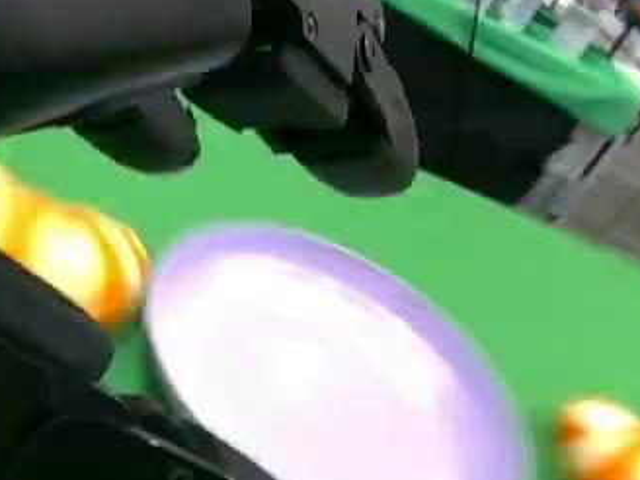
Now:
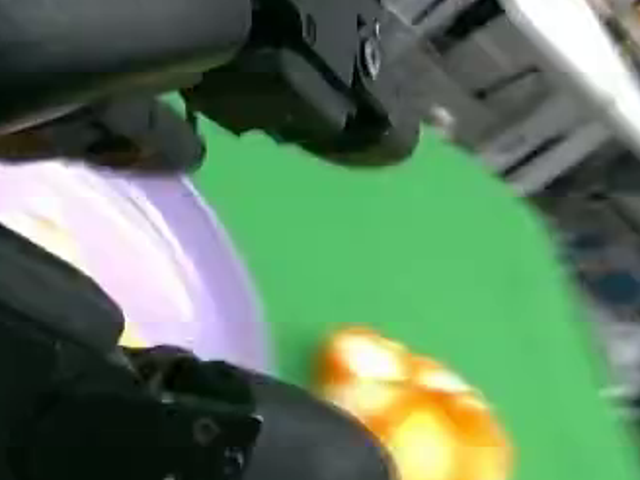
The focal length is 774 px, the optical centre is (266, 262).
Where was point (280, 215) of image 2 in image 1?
[498, 328]
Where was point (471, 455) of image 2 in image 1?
out of view
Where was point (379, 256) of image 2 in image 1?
[593, 357]
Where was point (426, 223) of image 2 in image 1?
[632, 330]
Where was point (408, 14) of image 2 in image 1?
[575, 170]
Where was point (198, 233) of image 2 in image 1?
[437, 335]
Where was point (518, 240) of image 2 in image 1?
out of view
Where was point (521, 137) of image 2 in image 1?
out of view
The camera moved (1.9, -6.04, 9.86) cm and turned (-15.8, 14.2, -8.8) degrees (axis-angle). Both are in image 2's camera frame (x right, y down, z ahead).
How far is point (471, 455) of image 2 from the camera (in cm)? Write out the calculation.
Same point in image 1: out of view, so can't triangulate
Depth by eye ≈ 33.8 cm
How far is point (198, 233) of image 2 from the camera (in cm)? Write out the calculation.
Same point in image 1: (437, 335)
Lens distortion: small
With the camera's turn undone = (437, 335) rotated by (15.8, -14.2, 8.8) degrees = (246, 131)
Parallax in y = 131 - 233 = -102 px
Pixels from centre = 131 - 262 = -131 px
Depth = (focal length * move down - pixels from centre * move ahead) / parallax = (774 * (-6.04) - (-131) * 9.86) / (-102) = (-4674.96 - (-1291.66)) / (-102) = -3383.3 / (-102) = 33.2 cm
